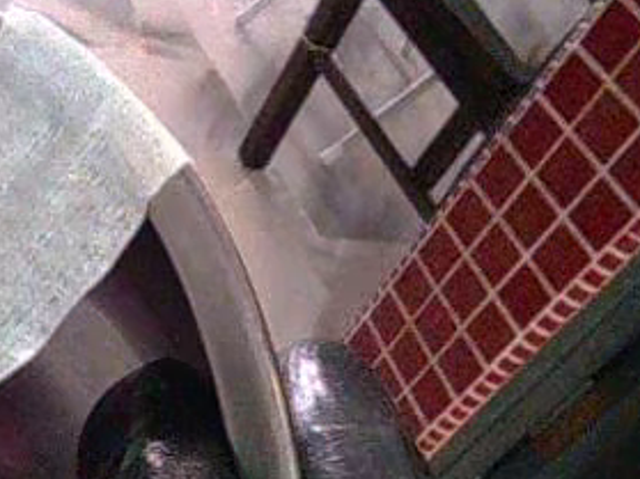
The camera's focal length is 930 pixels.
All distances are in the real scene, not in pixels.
[request] Length of the straight line joining pixel 501,90 and pixel 248,372?
[reply] About 99.9 centimetres, straight-line.
[request] Could you estimate how far pixel 501,90 is from the camera?
[reply] Roughly 104.0 centimetres.
[request] Distance of pixel 248,372 from camera < 12 centimetres? Yes or no?
[reply] Yes
[request] Work out how far pixel 574,276 is from the camera's viewpoint.
[reply] Approximately 80.8 centimetres.
[request] Can you tell how far pixel 299,441 is from the camera?
[reply] Approximately 7.1 centimetres.
